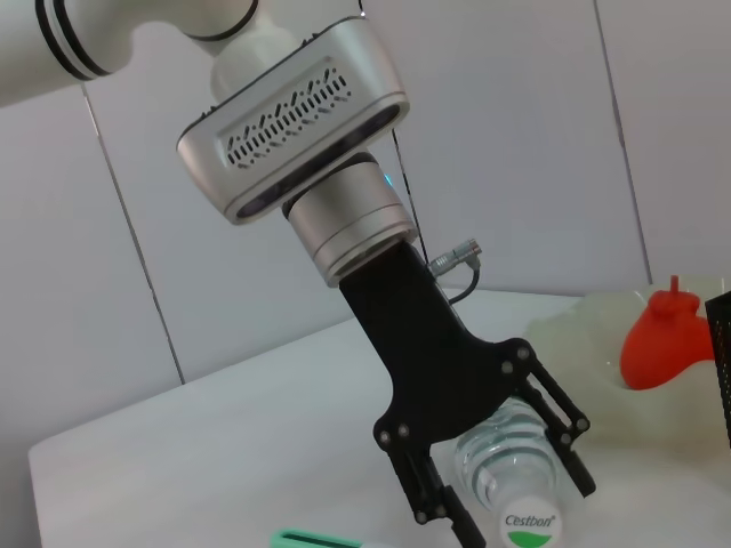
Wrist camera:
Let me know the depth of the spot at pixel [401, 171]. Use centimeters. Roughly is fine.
Approx. 105 cm.
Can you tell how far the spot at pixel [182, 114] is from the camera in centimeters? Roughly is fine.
Approx. 89 cm.
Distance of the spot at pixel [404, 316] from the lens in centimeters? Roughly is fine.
Approx. 33 cm.
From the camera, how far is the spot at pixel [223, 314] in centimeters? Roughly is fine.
Approx. 93 cm.
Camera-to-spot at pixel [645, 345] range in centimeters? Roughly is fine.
Approx. 49 cm.
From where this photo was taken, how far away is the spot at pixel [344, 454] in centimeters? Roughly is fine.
Approx. 55 cm.
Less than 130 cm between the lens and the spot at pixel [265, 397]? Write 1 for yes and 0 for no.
1
